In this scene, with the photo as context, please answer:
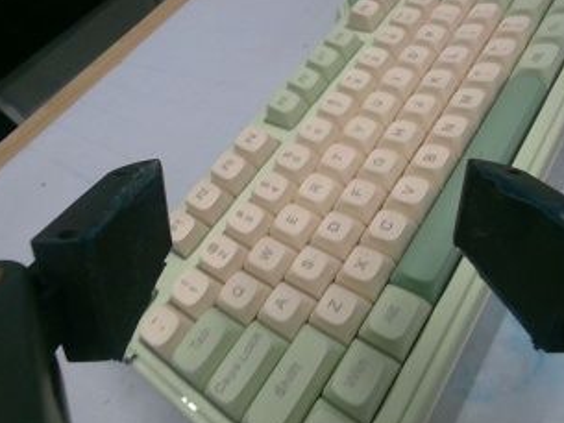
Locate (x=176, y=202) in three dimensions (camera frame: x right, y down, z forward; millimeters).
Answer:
(-66, -6, 254)

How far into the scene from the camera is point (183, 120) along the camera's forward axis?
1.003 feet

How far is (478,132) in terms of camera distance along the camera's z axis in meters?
0.172

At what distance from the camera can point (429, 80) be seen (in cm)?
19.5

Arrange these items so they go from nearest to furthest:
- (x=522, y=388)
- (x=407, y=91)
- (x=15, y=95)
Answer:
(x=522, y=388), (x=407, y=91), (x=15, y=95)

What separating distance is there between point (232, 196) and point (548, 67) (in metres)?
0.157

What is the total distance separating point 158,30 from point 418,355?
1.358 feet

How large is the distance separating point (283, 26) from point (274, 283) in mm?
255

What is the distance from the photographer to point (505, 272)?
0.085 meters

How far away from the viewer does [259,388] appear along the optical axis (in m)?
0.140

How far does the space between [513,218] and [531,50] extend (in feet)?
0.488

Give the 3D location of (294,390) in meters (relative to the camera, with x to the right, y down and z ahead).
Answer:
(0.004, 0.059, 0.132)

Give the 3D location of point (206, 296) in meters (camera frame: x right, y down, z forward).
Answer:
(-0.031, 0.035, 0.164)

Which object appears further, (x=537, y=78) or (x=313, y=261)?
(x=537, y=78)

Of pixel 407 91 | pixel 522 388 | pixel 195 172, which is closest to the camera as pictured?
pixel 522 388

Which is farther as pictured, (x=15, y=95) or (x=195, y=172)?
(x=15, y=95)

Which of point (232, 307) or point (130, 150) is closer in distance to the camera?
point (232, 307)

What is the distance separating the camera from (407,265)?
0.478 feet

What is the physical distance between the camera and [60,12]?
4.780 ft

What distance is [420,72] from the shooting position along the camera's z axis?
203 millimetres

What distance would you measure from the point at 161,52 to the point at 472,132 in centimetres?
31.5

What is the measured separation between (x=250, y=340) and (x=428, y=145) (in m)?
0.112

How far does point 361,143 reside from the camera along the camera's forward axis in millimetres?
187
